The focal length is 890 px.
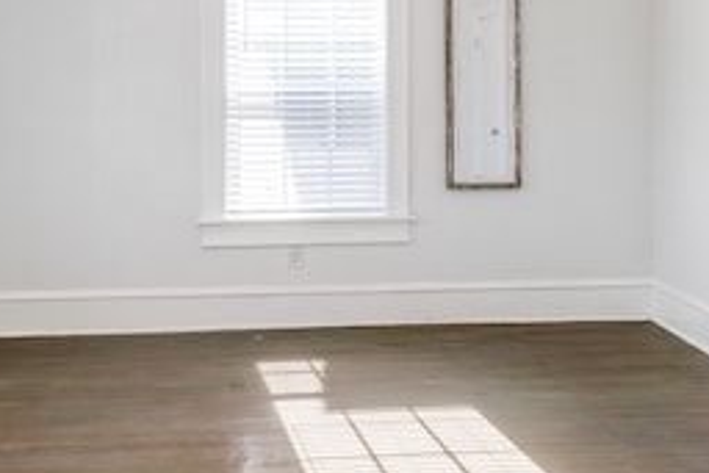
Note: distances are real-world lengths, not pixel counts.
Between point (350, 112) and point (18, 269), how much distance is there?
193cm

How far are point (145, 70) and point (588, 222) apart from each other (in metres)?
2.56

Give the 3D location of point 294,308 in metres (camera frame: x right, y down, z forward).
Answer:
(-0.32, 0.36, 4.89)

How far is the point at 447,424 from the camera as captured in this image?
11.6 ft

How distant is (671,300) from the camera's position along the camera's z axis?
484 centimetres

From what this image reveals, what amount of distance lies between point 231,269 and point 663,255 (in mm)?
2350

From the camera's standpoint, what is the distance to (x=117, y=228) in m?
4.73

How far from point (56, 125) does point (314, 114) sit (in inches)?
53.1

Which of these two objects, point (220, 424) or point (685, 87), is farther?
point (685, 87)

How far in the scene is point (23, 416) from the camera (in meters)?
3.64

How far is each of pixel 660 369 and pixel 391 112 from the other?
183cm

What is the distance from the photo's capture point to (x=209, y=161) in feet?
15.4

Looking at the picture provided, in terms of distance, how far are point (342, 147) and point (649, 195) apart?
1.75 m

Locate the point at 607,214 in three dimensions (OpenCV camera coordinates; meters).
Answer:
(1.41, -0.14, 5.01)

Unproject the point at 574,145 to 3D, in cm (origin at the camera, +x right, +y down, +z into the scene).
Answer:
(122, -52, 491)

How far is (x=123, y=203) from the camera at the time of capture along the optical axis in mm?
4712

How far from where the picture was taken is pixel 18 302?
15.5 feet

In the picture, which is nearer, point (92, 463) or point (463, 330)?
point (92, 463)

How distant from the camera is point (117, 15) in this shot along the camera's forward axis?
14.9 ft

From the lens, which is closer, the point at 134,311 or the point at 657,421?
the point at 657,421

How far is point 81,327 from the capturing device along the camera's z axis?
477cm
